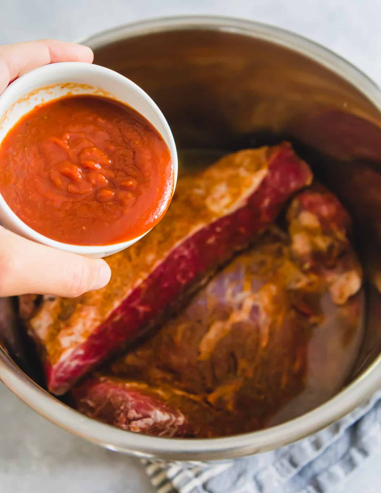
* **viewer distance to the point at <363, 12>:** 0.44 m
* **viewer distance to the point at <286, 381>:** 0.38 m
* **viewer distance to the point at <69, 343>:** 0.35 m
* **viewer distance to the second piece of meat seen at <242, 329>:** 0.38 m
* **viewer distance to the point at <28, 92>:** 0.29 m
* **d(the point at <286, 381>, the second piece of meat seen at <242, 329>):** 0.04 m
